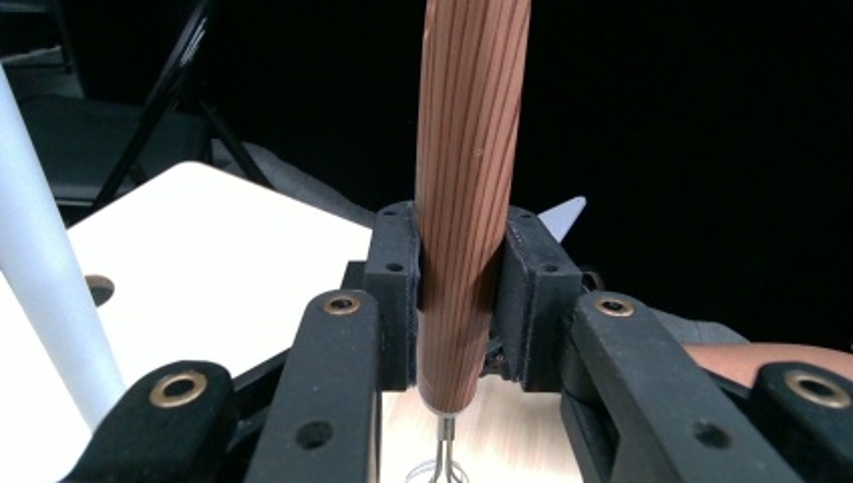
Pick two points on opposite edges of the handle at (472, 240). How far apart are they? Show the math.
True span ≈ 1.8 cm
Endpoints: (420, 236), (502, 243)
Span in pixels = √((502 - 420)² + (243 - 236)²) = 82 px
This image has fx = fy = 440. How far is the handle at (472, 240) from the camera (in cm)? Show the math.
Distance from the camera = focal length × true span / span in pixels = 440 × 1.8 / 82 = 9.7 cm
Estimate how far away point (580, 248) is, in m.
1.414
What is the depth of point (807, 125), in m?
1.014
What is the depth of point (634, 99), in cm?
108.2
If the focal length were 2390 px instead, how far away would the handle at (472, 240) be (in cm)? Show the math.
Distance from the camera = focal length × true span / span in pixels = 2390 × 1.8 / 82 = 52.5 cm
